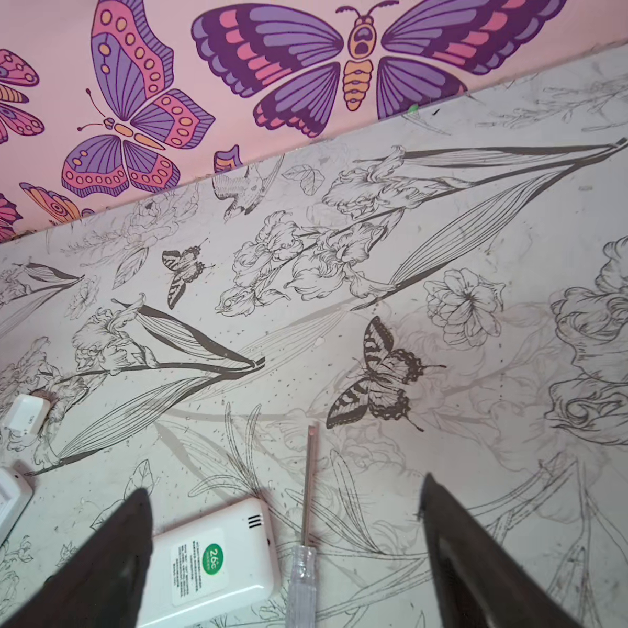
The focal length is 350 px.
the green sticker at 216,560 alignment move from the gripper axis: left 4.3 cm; down 15.5 cm
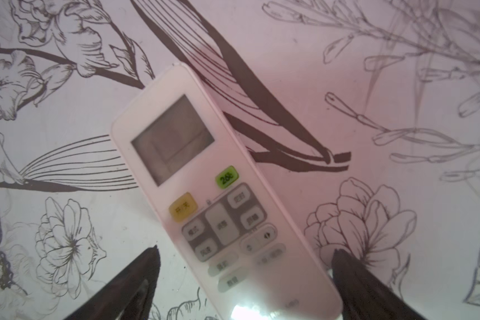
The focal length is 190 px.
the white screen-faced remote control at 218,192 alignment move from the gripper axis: left 1.1 cm; up 3.2 cm
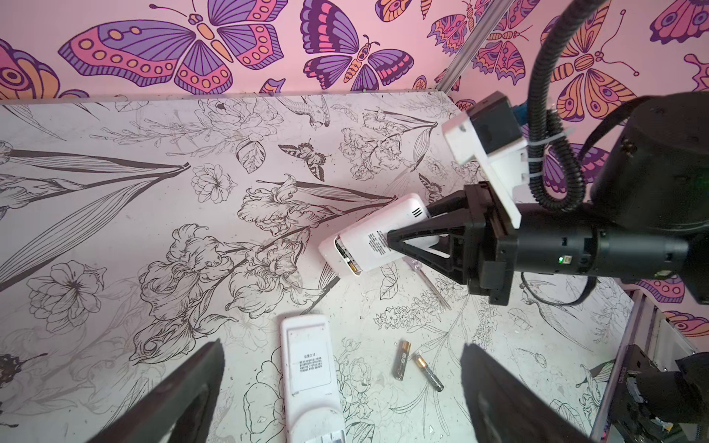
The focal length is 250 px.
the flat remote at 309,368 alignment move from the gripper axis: left 3.0 cm; down 16.2 cm
